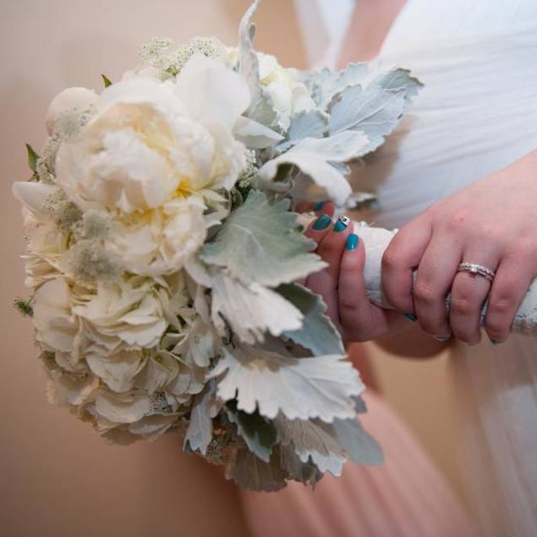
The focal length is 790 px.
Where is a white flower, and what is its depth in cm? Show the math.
Location: (156, 141)
Endpoints: (62, 186), (248, 94)
Apparent span = √((248 − 62)² + (186 − 94)²) = 208 px
Actual span ≈ 10.4 cm
Depth = focal length × actual span ÷ apparent span = 790 × 10.4 ÷ 208 = 39.5 cm
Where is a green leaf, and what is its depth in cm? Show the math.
Location: (262, 244)
Endpoints: (216, 235), (325, 263)
Apparent span = √((325 − 216)² + (263 − 235)²) = 113 px
Actual span ≈ 5.7 cm
Depth = focal length × actual span ÷ apparent span = 790 × 5.7 ÷ 113 = 39.8 cm
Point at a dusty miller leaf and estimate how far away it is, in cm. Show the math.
Location: (289, 384)
Endpoints: (210, 372), (361, 393)
Apparent span = √((361 − 210)² + (393 − 372)²) = 152 px
Actual span ≈ 7.8 cm
Depth = focal length × actual span ÷ apparent span = 790 × 7.8 ÷ 152 = 40.5 cm
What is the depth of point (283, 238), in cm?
39.9
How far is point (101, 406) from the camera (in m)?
0.443
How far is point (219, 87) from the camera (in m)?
0.411
